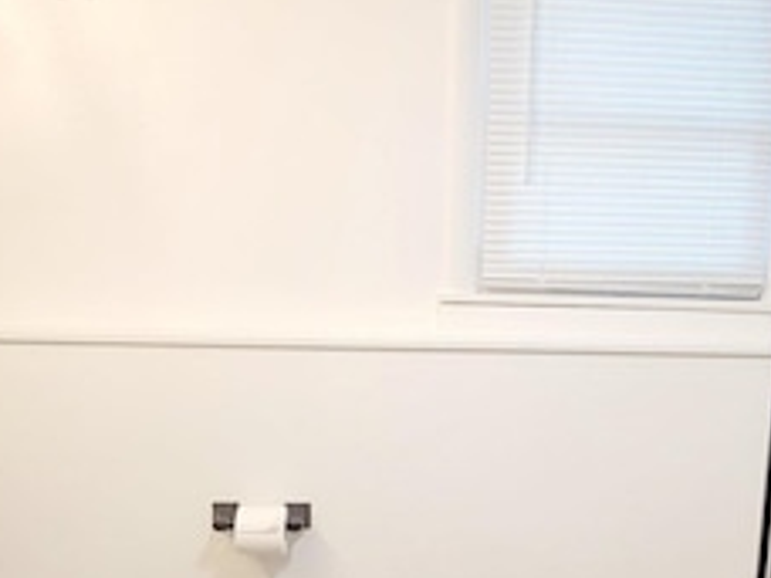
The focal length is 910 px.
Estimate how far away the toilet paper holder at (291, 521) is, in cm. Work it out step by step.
Opposite edges: (210, 517), (311, 517)
True span ≈ 24.4 cm
Span in the image = 311 − 210 = 101 px
Depth = focal length × true span / span in the image = 910 × 24.4 / 101 = 219.8 cm
